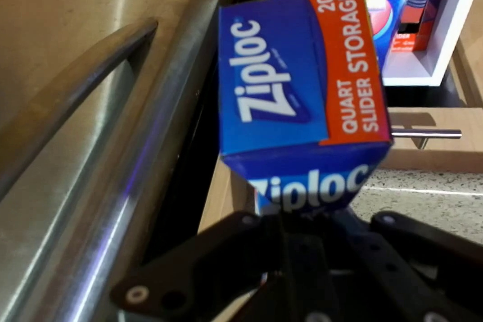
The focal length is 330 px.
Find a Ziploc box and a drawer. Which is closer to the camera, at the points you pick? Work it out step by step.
Ziploc box: at (305, 132), depth ≈ 9.4 cm
Drawer: at (467, 154), depth ≈ 42.9 cm
Comparison: 9.4 < 42.9
Closer to the camera: Ziploc box
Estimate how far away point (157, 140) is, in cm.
30.8
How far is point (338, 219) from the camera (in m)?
0.122
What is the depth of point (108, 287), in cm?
24.5
